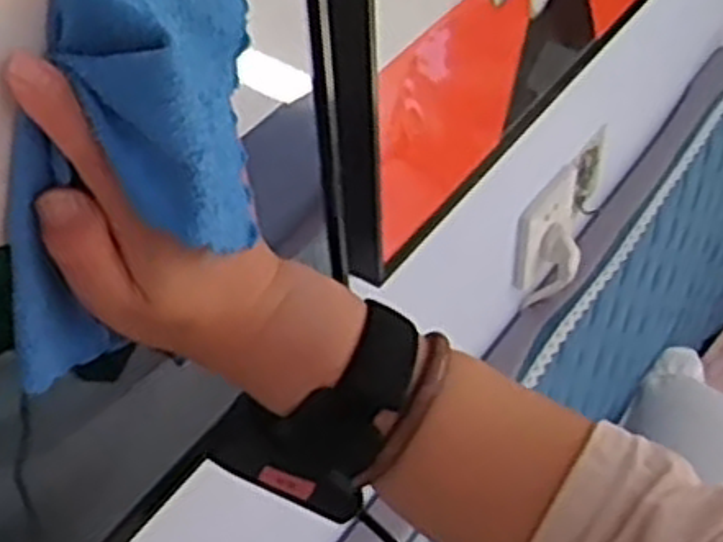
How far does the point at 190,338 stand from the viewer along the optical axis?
39.7 centimetres

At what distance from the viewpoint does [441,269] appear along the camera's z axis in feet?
4.33

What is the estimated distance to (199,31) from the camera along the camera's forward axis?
0.37 metres

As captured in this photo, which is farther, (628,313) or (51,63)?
(628,313)

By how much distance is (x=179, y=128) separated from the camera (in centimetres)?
33.2

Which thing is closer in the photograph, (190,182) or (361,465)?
(190,182)

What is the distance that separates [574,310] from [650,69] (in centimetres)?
34.5

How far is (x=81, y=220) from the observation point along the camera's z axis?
13.98 inches

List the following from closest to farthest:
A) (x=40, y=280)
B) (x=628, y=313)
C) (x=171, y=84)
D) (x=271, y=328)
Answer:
(x=171, y=84) → (x=40, y=280) → (x=271, y=328) → (x=628, y=313)

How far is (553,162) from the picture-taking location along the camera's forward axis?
118.4 cm

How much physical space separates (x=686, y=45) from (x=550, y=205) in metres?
0.39

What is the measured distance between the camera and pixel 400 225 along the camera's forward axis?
5.228ft

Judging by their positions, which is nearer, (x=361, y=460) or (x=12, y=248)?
(x=12, y=248)

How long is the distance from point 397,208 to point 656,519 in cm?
122.2

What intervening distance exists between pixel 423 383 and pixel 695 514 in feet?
0.38

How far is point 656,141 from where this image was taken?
1118mm

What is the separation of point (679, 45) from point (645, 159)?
0.15m

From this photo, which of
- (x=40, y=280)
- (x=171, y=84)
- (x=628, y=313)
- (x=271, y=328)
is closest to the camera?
(x=171, y=84)

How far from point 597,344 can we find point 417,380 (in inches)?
24.84

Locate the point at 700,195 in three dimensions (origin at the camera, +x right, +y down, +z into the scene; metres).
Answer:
(0.371, -0.082, 1.131)

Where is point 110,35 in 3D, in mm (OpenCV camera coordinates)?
(-78, -74, 326)

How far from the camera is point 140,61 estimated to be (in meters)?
0.32

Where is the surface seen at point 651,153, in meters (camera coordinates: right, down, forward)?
(0.312, -0.127, 1.114)
